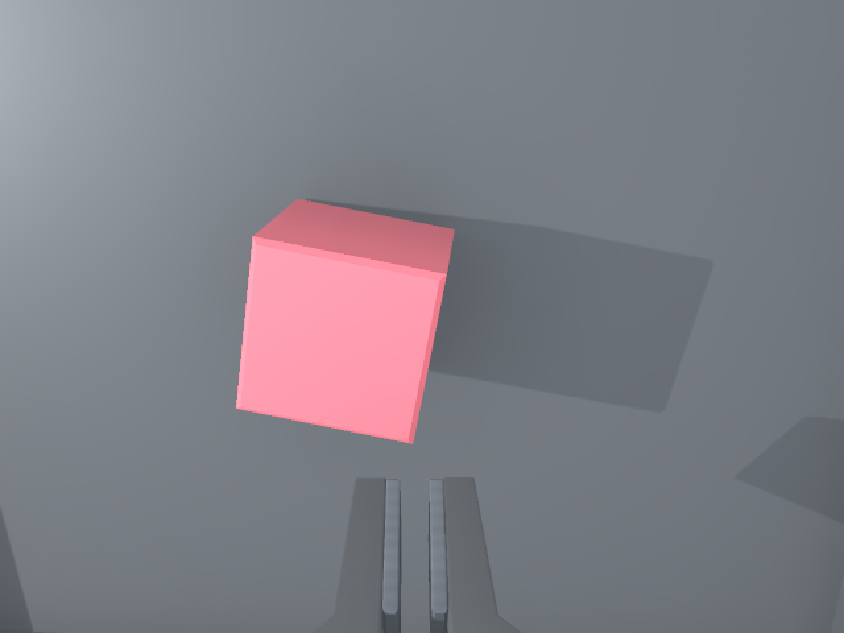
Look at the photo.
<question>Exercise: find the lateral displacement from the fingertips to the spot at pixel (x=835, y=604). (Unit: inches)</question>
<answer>For the spot at pixel (x=835, y=604): 4 inches to the right.</answer>
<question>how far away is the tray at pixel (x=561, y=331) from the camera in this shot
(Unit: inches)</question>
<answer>The tray sits about 7 inches away.</answer>
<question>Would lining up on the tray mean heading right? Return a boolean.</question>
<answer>true</answer>
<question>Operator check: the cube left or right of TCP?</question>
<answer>The cube? left.</answer>
